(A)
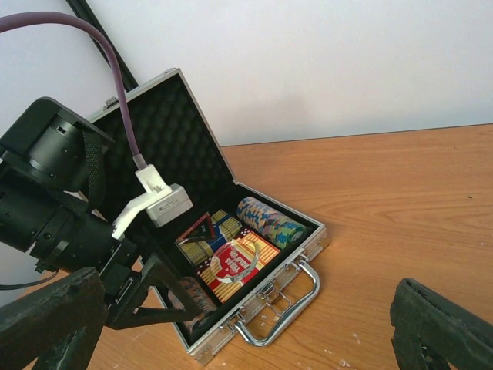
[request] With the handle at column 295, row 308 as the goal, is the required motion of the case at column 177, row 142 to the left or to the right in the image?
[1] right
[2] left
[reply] 1
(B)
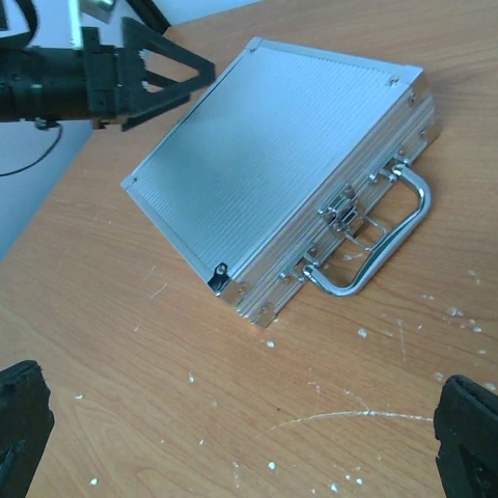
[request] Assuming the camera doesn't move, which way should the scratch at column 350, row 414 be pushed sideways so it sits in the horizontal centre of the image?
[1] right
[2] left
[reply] 2
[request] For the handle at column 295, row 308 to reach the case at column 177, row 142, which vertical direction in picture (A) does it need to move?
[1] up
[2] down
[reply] 1
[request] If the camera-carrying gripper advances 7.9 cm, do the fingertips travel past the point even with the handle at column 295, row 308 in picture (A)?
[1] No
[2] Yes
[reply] 1
